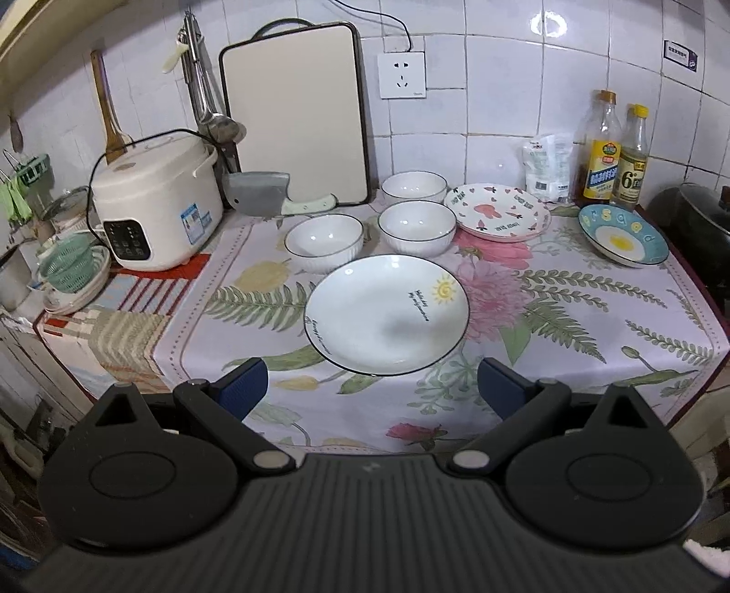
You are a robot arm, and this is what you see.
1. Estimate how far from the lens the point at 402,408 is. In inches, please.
The depth is 15.6 in.
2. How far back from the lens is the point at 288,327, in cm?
The depth is 44.9 cm.
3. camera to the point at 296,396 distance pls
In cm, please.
The depth is 40.9 cm.
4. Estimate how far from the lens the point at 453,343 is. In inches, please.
That's 15.3 in.
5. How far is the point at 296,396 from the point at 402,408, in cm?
Around 13.3 cm.
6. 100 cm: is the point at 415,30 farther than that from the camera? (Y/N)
N.
